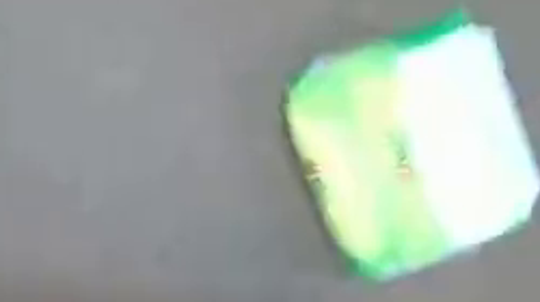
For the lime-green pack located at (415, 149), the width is 12.9 centimeters.
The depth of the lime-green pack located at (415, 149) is 45.3 centimeters.
